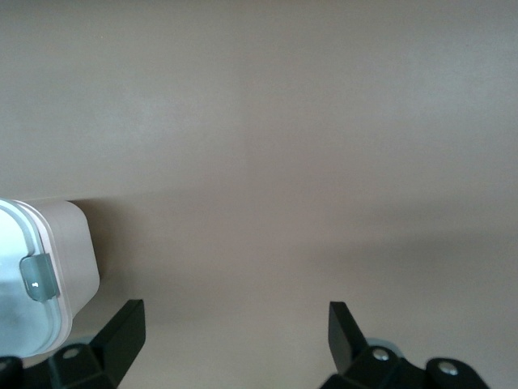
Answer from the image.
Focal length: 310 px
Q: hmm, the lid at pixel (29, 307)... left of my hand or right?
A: It's left for the lid at pixel (29, 307).
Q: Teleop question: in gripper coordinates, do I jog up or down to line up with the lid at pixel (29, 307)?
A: Move down.
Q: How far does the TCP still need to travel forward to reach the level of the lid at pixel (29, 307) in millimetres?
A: Estimated 266 mm.
